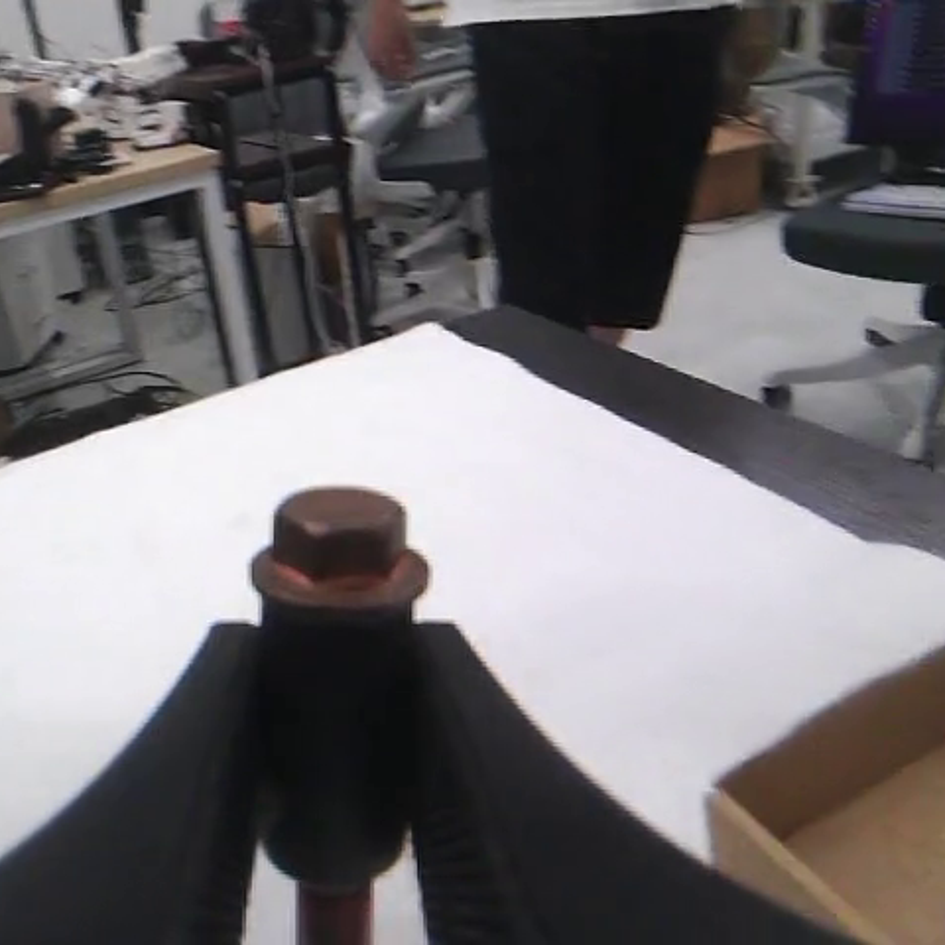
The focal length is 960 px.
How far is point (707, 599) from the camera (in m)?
0.43
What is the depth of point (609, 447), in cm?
57.5
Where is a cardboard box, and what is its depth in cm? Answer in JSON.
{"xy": [733, 176], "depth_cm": 311.4}
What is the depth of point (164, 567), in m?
0.54
